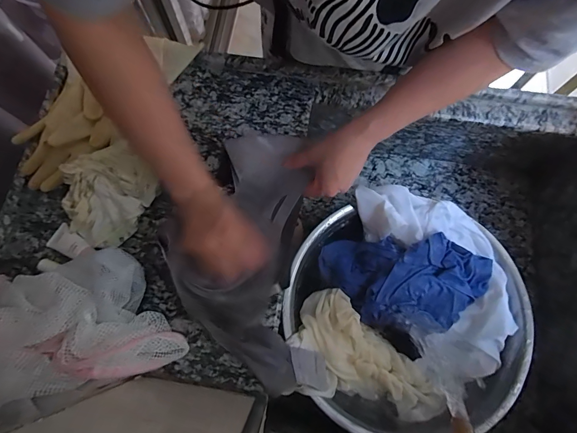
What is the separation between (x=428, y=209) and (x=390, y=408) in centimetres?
31.0

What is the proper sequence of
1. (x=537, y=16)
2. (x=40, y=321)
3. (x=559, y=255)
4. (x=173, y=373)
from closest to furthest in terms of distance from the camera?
(x=537, y=16)
(x=40, y=321)
(x=173, y=373)
(x=559, y=255)

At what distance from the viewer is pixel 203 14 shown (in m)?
1.37

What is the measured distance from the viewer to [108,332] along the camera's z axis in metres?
0.39

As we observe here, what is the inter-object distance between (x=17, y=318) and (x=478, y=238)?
24.55 inches

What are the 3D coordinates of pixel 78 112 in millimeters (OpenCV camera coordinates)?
(-300, -149, 486)

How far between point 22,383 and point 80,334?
7.0cm

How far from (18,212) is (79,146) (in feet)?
0.40

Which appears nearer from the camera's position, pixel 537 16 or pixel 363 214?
pixel 537 16

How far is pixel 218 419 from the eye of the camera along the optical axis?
391 mm

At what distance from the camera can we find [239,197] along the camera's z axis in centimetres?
47.7

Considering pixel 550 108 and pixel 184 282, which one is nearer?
pixel 184 282

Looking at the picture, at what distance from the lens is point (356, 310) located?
0.53 m

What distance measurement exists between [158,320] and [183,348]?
0.154 ft

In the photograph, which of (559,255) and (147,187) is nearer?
(147,187)

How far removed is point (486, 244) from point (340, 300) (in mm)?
241

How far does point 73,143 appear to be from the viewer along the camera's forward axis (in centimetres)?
47.9

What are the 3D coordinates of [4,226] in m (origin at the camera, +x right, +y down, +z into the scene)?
(-0.384, 0.014, 0.459)

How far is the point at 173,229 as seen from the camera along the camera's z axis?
412 millimetres

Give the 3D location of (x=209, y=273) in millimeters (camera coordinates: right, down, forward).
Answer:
(-97, 70, 418)

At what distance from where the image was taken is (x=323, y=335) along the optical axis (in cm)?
52.2

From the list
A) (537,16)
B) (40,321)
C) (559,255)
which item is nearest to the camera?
(537,16)

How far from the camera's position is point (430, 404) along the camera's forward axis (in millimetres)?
517
